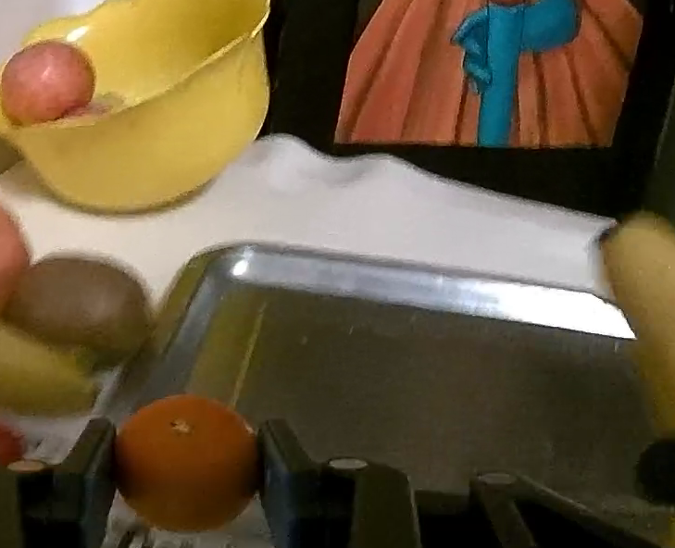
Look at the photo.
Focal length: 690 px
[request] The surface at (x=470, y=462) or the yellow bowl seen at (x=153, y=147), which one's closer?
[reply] The surface at (x=470, y=462).
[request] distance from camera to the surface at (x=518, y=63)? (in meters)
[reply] 0.974 meters.
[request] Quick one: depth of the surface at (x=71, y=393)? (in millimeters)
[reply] 253 millimeters.
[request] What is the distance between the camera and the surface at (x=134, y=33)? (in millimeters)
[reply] 489 millimeters.
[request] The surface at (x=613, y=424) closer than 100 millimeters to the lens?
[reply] No.
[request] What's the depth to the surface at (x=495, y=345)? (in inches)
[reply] 14.1 inches.
